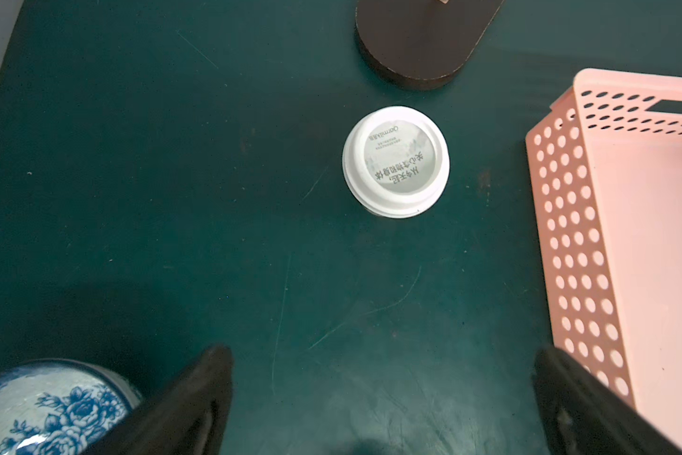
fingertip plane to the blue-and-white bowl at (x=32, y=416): 4.7 centimetres
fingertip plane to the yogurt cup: 13.5 centimetres
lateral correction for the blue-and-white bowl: left
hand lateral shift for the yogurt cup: right 0.7 centimetres
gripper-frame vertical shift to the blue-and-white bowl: down 11.1 centimetres
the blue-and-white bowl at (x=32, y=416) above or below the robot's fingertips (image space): below
